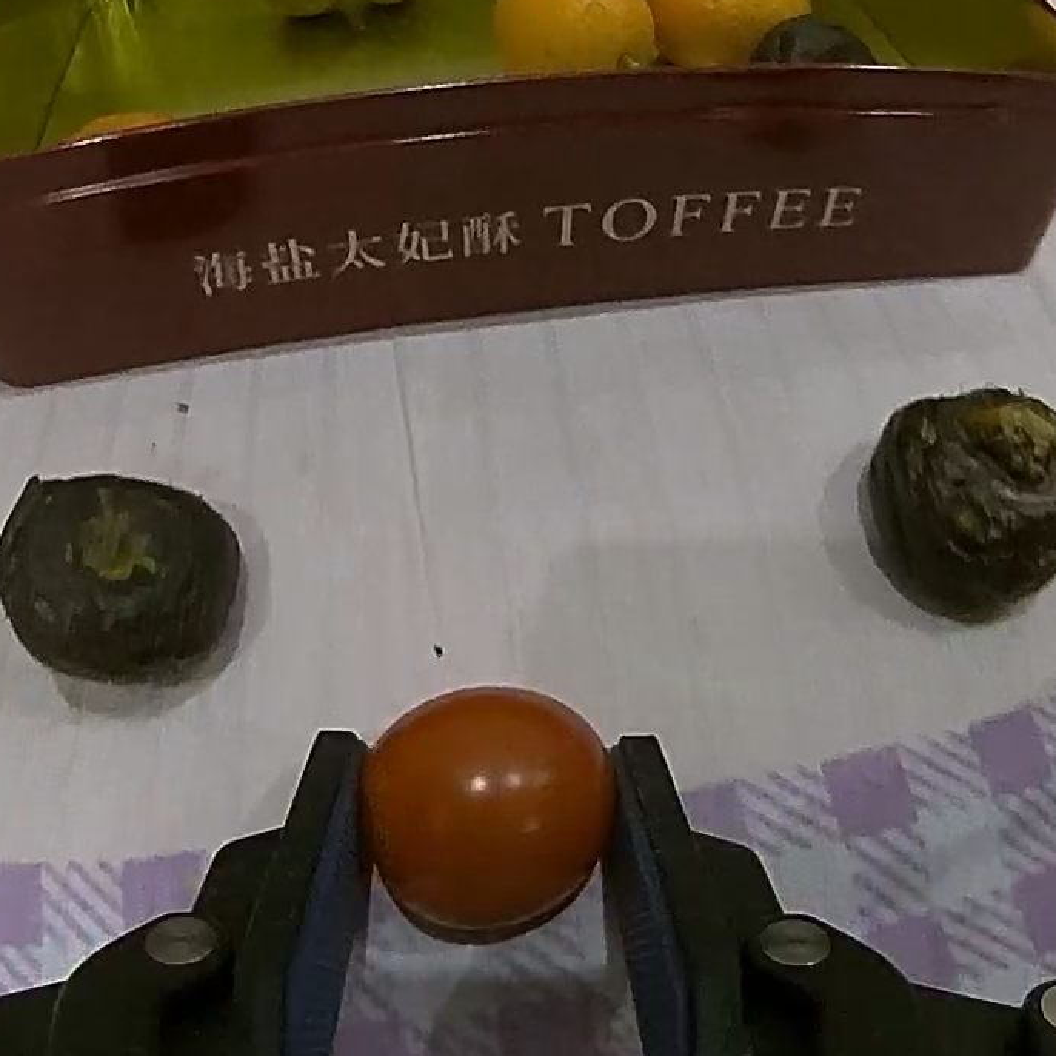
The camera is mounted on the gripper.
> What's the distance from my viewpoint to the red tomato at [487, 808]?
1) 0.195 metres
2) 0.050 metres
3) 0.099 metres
3
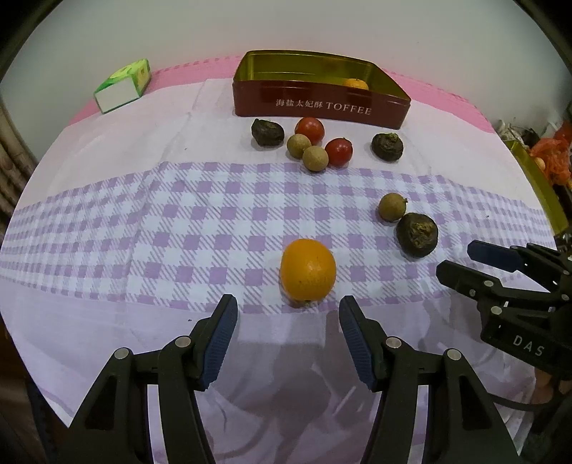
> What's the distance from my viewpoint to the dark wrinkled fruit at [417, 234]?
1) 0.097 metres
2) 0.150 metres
2
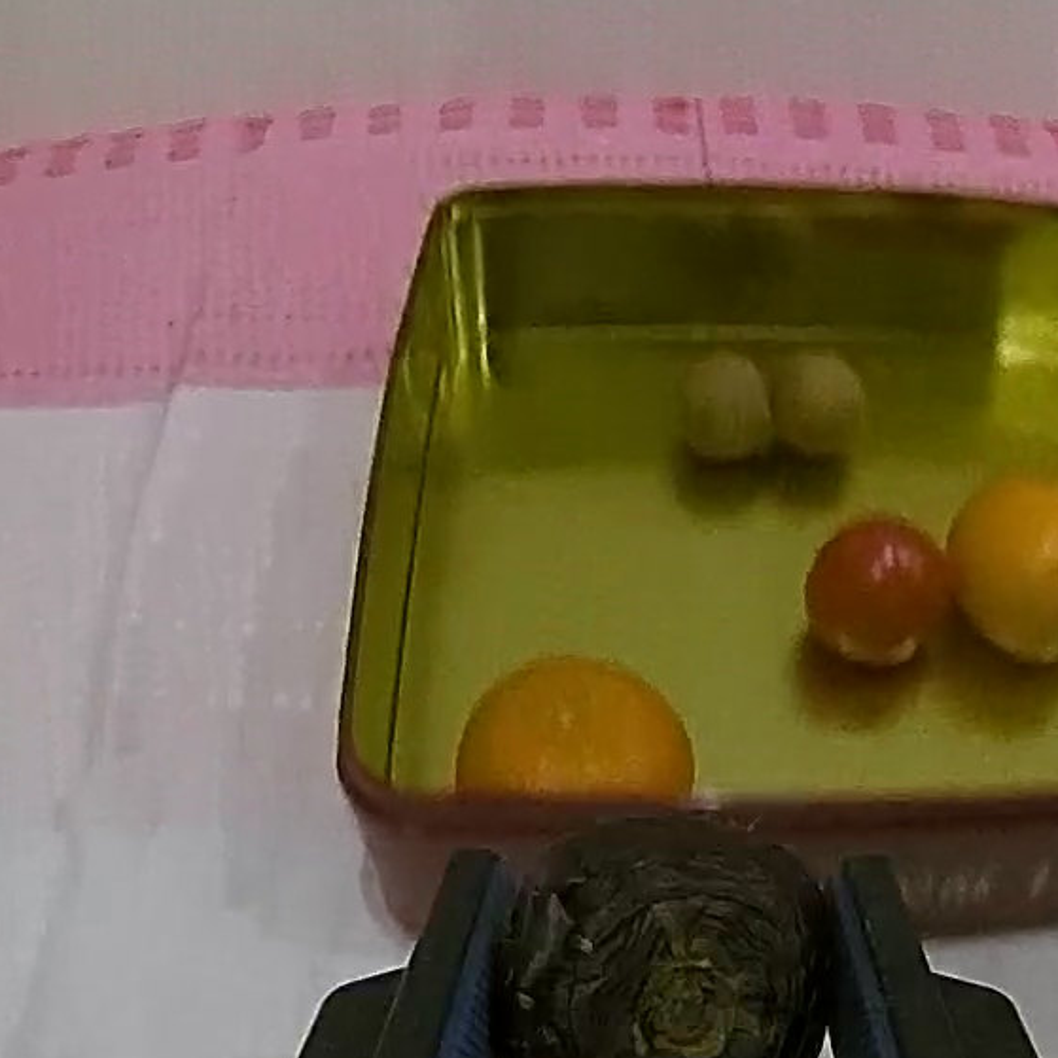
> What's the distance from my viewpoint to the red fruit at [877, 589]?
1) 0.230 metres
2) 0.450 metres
1
